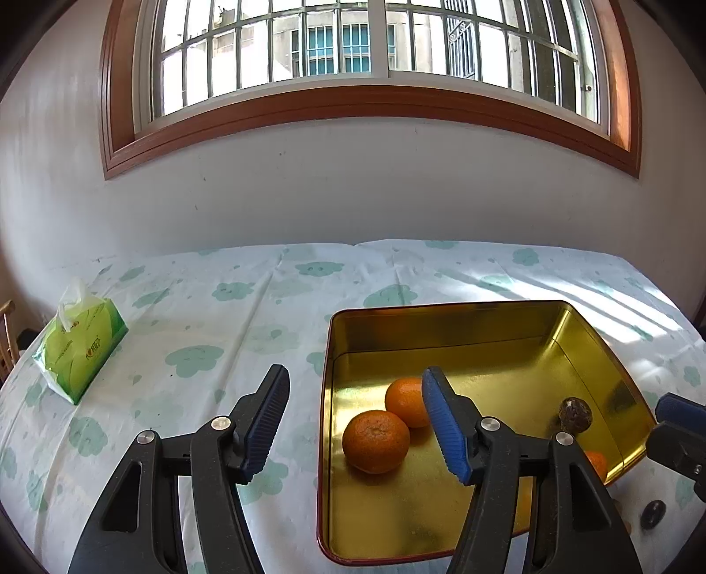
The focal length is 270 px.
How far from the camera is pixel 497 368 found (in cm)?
21.5

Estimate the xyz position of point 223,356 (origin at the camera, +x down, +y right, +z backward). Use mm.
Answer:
(55, -127, -238)

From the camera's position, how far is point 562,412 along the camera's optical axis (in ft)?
0.488

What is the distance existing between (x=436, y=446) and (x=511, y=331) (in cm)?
13.9

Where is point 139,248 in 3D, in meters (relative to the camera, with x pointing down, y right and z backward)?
(-0.147, -0.626, -0.595)

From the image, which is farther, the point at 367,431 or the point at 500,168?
the point at 500,168

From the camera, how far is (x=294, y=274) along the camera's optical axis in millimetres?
367

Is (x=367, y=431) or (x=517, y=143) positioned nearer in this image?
(x=367, y=431)

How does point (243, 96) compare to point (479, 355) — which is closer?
point (479, 355)

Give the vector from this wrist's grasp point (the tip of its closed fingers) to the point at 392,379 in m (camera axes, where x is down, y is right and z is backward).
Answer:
(0.030, 0.031, -0.084)

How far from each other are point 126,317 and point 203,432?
14.21 inches

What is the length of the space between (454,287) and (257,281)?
261 mm

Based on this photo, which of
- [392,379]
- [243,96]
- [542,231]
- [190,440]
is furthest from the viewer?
[542,231]

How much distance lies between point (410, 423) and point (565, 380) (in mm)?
165

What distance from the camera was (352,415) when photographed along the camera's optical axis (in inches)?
7.39

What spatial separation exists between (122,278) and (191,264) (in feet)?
0.598

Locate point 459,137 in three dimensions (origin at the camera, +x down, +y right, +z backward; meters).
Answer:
(-0.323, 0.208, -0.443)

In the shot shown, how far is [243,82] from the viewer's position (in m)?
0.546

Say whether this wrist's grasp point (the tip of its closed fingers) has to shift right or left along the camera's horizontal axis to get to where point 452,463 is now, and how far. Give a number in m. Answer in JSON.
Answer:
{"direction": "right", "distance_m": 0.032}

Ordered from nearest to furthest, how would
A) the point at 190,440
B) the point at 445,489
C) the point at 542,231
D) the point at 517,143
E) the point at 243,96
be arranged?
the point at 190,440 < the point at 445,489 < the point at 517,143 < the point at 243,96 < the point at 542,231

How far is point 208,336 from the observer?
0.860ft

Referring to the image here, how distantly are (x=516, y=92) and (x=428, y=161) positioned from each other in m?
0.349

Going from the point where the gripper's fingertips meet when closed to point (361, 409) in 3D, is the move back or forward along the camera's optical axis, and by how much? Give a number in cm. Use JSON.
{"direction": "forward", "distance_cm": 6.1}

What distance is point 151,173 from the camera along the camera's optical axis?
0.482 m

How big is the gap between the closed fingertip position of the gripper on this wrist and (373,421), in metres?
0.043

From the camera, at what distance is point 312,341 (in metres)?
0.257

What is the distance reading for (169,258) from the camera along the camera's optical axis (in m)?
0.440
